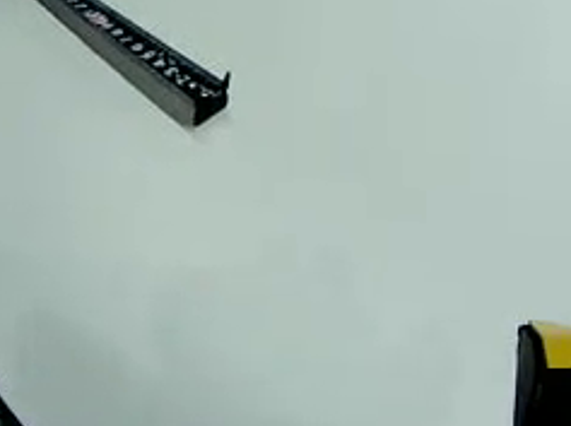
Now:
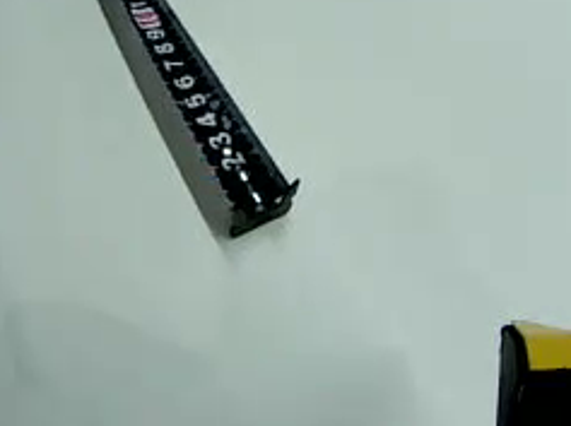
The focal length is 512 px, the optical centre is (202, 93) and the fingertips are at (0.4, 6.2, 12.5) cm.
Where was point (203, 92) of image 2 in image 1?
[151, 49]
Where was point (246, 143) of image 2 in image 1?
[188, 69]
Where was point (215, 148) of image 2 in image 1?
[171, 76]
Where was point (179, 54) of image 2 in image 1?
[127, 33]
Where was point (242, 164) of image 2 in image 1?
[189, 80]
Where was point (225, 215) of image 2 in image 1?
[189, 111]
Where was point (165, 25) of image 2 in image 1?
[110, 19]
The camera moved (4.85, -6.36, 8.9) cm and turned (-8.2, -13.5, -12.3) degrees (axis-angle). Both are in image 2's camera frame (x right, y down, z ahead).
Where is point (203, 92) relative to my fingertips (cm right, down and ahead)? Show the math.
In image 1: (151, 49)
Lens distortion: small
With the camera's turn undone = (151, 49) rotated by (8.2, 13.5, 12.3) degrees = (291, -24)
Parallax in y = -24 - 92 = -116 px
Pixels from centre = -24 - 93 = -117 px
Depth = (focal length × move down - pixels from centre × move ahead) / parallax = (512 × (-6.36) - (-117) × 8.9) / (-116) = (-3256.32 - (-1041.3)) / (-116) = -2215.02 / (-116) = 19.1 cm
Right of the camera = (x - centre x) × depth / focal length = (203 - 202) × 19.1 / 512 = 0.0 cm
Down from the camera = (y - centre y) × depth / focal length = (92 - 93) × 19.1 / 512 = 0.0 cm
From the fingertips = (right, down, depth) - fingertips = (0.0, 0.0, 19.1) - (0.4, 6.2, 12.5) = (-0.4, -6.2, 6.6) cm
Between the fingers? no
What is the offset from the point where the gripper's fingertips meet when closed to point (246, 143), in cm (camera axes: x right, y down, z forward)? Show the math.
In image 1: (188, 69)
Lens distortion: small
With the camera's turn undone = (188, 69) rotated by (8.2, 13.5, 12.3) degrees = (324, 4)
Parallax in y = 4 - 143 = -139 px
Pixels from centre = 4 - 93 = -89 px
Depth = (focal length × move down - pixels from centre × move ahead) / parallax = (512 × (-6.36) - (-89) × 8.9) / (-139) = (-3256.32 - (-792.1)) / (-139) = -2464.22 / (-139) = 17.7 cm
Right of the camera = (x - centre x) × depth / focal length = (246 - 202) × 17.7 / 512 = 1.5 cm
Down from the camera = (y - centre y) × depth / focal length = (143 - 93) × 17.7 / 512 = 1.7 cm
From the fingertips = (right, down, depth) - fingertips = (1.5, 1.7, 17.7) - (0.4, 6.2, 12.5) = (1.1, -4.5, 5.2) cm
Between the fingers? no
